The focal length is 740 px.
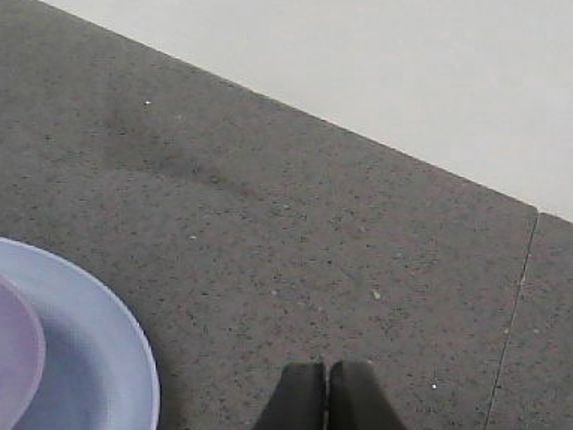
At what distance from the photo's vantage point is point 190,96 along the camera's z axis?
2.147 feet

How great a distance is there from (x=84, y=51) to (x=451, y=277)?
38.5 cm

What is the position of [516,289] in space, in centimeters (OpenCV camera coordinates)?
(17.3, 5.7, 54.3)

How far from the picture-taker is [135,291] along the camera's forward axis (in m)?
0.46

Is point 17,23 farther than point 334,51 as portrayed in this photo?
Yes

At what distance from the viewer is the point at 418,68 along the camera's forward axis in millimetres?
615

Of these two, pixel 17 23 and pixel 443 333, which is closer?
pixel 443 333

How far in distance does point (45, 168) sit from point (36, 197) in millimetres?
34

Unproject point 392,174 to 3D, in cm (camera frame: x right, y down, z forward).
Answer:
(9.1, -3.4, 62.8)

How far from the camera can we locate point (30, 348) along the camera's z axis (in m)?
0.35

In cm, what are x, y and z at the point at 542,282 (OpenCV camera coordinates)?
(19.7, 5.2, 55.6)

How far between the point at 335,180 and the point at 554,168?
186mm

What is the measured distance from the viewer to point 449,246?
22.26 inches

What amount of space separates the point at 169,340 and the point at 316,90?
311mm

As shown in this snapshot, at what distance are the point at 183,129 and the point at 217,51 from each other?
0.11 metres

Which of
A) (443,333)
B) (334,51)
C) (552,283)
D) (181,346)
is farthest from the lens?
(334,51)

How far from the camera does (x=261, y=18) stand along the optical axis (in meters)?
0.65

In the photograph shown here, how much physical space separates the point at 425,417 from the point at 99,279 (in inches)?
8.41

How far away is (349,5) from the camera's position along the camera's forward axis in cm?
61.1

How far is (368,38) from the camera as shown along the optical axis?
2.031 feet

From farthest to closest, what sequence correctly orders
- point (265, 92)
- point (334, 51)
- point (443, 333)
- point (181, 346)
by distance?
point (265, 92) → point (334, 51) → point (443, 333) → point (181, 346)

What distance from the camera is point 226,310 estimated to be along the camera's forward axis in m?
0.46

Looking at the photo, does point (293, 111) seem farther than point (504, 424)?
Yes
